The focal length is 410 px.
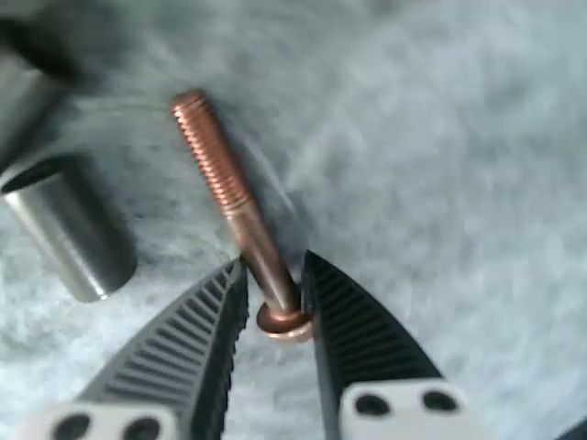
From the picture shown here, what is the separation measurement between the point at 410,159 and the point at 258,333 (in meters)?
0.076

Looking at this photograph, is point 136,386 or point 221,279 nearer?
point 136,386

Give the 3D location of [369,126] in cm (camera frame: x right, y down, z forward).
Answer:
(2.0, -2.5, 10.7)

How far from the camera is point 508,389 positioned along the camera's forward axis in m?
0.169

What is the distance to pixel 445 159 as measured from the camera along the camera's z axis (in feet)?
0.372

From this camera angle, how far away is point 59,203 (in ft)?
0.324

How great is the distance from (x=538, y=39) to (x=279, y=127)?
0.065 metres

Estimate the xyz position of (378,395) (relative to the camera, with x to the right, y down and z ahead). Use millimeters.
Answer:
(16, 31, 76)

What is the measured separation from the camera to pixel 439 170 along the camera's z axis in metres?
0.115

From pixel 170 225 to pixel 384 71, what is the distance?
7.1cm

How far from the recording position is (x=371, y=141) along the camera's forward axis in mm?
109

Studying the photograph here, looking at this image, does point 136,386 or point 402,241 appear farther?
point 402,241

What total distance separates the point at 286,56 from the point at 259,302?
0.075 meters

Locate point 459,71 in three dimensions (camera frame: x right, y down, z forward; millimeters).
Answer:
(40, -37, 100)

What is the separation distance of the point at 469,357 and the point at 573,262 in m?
0.051

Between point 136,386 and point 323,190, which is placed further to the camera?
point 323,190

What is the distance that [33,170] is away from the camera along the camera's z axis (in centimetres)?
10.4

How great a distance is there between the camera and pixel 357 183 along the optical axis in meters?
0.116

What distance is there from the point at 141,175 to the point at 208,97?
0.093 feet

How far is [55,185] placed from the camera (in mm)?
98

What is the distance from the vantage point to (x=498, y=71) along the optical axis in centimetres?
10.1
